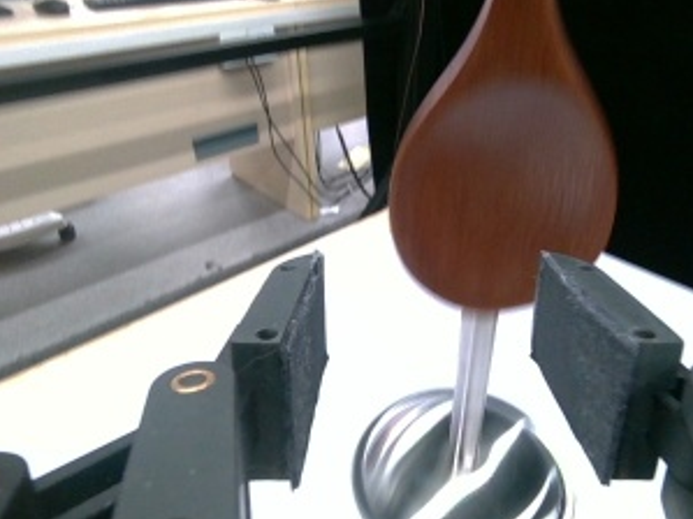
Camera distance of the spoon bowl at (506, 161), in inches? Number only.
7.0
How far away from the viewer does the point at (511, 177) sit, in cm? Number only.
18.1
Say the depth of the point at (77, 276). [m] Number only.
1.591
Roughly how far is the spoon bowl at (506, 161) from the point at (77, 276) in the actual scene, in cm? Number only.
166.6
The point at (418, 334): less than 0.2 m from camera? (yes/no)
no
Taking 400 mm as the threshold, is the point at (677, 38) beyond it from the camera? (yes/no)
yes
